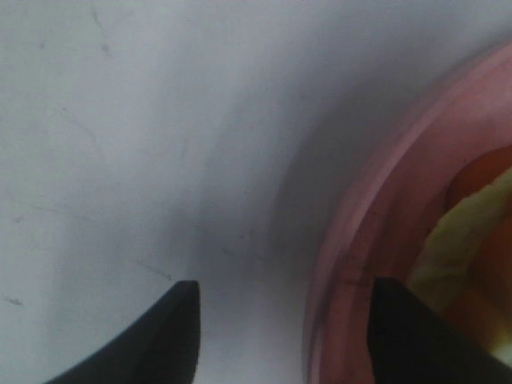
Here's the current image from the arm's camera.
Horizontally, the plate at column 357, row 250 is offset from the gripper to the right.
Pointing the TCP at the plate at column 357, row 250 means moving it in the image up.
